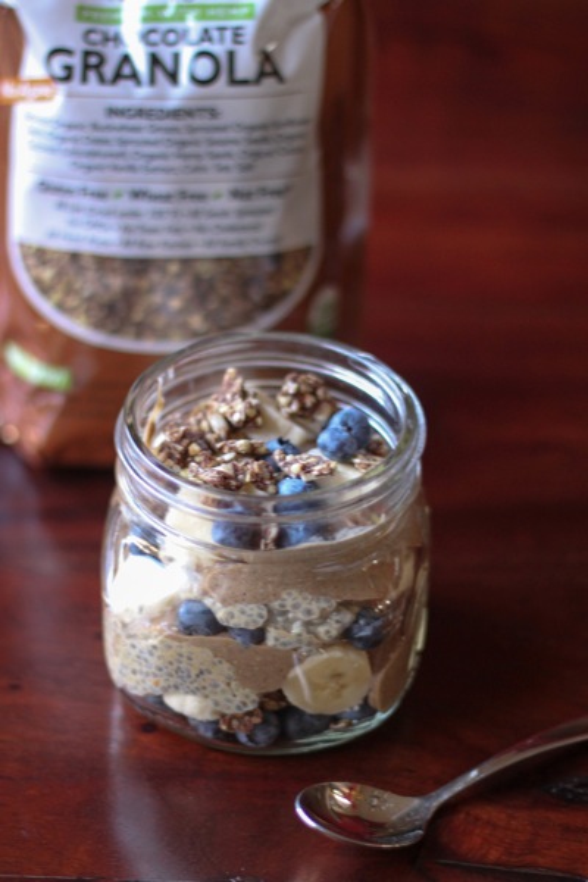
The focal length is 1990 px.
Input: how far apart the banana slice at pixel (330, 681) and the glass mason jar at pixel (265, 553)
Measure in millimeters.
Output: 40
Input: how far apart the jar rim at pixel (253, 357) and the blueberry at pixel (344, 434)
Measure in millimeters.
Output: 49
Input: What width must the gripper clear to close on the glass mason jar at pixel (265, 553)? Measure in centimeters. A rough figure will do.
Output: 8
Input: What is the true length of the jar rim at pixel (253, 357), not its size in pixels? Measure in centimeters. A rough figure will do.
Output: 8
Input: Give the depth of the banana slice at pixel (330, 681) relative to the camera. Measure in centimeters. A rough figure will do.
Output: 49
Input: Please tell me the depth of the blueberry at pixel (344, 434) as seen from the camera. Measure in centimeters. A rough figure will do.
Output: 51
